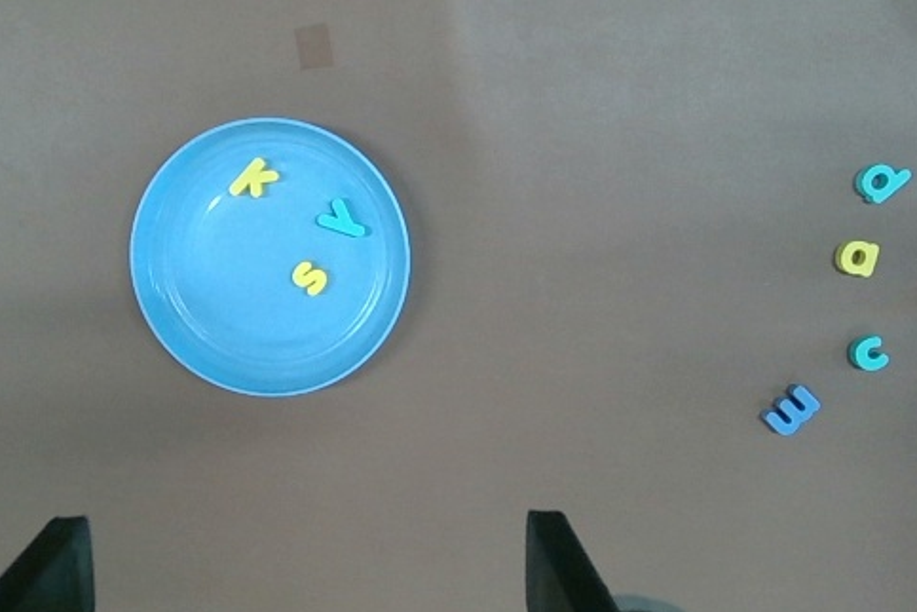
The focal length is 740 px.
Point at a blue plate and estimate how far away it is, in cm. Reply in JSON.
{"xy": [270, 255], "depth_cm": 53.6}
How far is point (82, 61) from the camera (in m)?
0.530
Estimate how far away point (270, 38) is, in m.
0.524
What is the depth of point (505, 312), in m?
0.542
